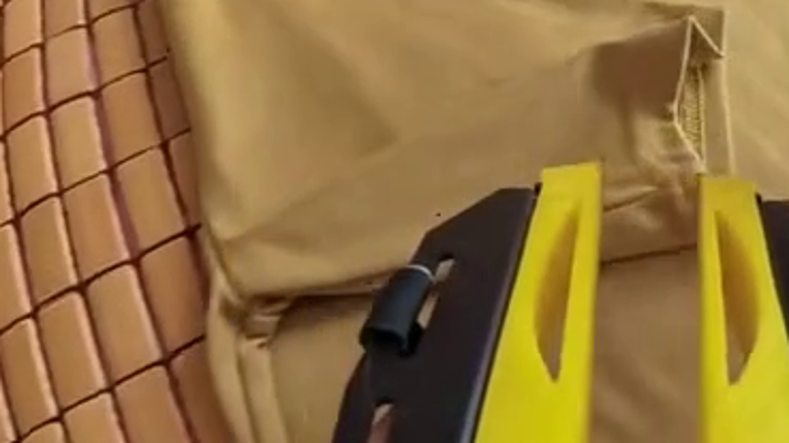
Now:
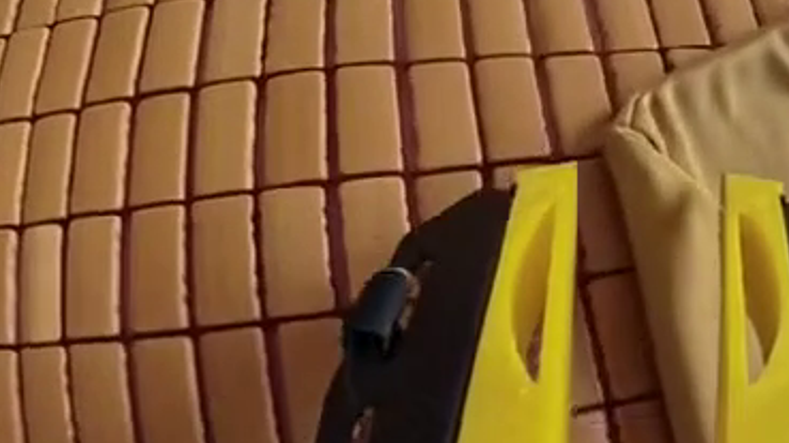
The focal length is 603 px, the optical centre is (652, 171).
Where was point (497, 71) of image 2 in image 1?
out of view
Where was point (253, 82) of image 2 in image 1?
out of view
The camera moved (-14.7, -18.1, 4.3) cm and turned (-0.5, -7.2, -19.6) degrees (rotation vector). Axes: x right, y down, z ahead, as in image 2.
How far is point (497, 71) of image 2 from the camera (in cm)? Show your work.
In image 1: out of view, so can't triangulate
Estimated depth ≈ 20.8 cm
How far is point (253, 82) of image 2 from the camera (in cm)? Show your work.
In image 1: out of view, so can't triangulate
Estimated depth ≈ 18.0 cm
